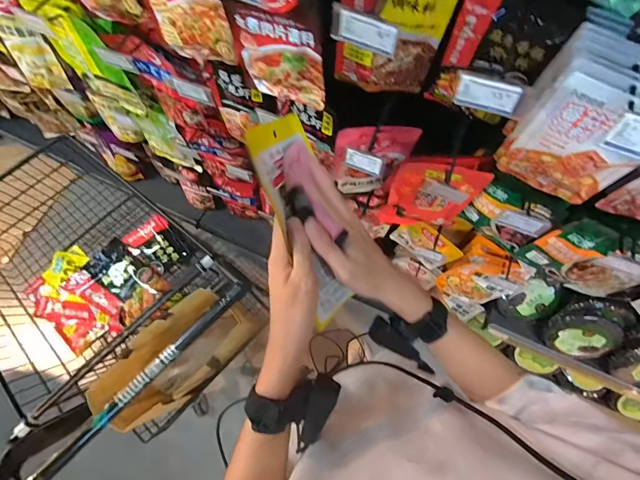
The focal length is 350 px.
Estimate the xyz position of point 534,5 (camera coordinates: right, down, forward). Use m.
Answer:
(0.286, -0.313, 0.442)

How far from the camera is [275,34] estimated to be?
533 millimetres

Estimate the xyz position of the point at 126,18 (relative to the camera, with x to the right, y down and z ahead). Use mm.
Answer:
(-367, -425, 679)

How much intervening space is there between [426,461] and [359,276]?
0.177m

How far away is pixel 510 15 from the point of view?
464 millimetres

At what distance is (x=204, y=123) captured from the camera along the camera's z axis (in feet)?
3.039

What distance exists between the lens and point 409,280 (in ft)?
1.327

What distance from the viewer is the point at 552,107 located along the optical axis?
44.8 centimetres

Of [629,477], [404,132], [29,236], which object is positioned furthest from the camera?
[29,236]

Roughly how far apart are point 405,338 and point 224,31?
0.579 m

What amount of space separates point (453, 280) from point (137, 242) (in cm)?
88.4

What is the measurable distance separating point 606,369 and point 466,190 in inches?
32.22

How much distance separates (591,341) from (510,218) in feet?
2.301

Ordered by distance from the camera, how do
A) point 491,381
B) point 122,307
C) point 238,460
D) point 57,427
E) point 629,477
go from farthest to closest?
point 122,307 > point 57,427 > point 491,381 > point 238,460 > point 629,477

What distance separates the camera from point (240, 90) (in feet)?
2.519

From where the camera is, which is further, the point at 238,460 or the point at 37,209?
the point at 37,209

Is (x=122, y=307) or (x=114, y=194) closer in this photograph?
(x=122, y=307)

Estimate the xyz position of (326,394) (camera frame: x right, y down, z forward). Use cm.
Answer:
(0.8, 16.3, 37.2)

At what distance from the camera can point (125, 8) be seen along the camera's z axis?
658mm

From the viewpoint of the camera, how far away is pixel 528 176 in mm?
570

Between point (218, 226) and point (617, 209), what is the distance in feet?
4.617

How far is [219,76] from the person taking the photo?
0.758 m
